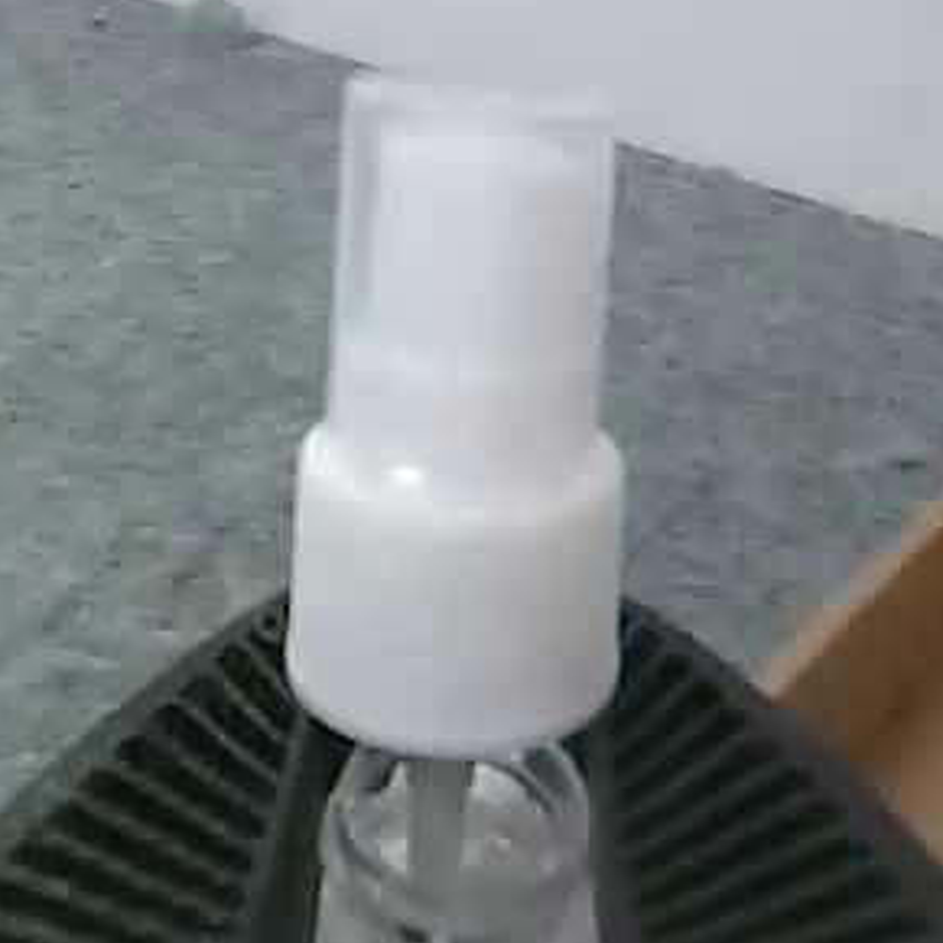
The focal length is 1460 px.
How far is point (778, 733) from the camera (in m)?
0.102
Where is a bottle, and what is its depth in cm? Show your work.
Location: (460, 469)
Edges: (294, 572), (618, 587)
Size in pixels = √((618 - 294)² + (587 - 572)²) = 324 px
Real size ≈ 2.4 cm
Depth = focal length × real size / size in pixels = 1460 × 2.4 / 324 = 10.8 cm
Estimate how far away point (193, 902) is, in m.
0.088
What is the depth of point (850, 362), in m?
0.388
